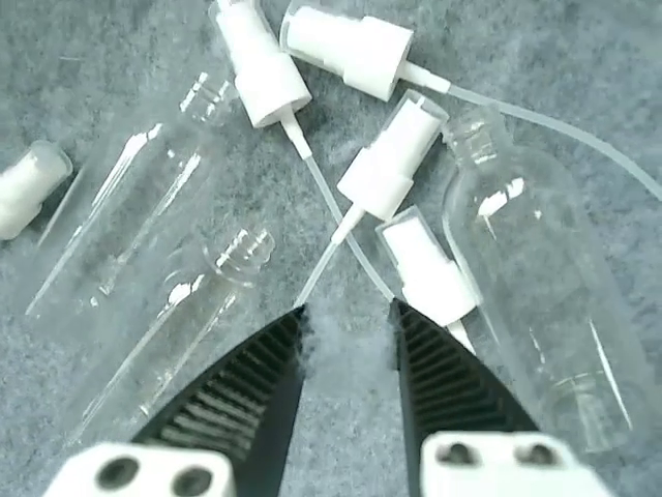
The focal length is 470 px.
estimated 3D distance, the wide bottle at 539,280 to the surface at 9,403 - 25.7 centimetres
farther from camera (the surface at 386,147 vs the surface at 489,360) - The surface at 489,360
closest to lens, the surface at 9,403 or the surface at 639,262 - The surface at 639,262
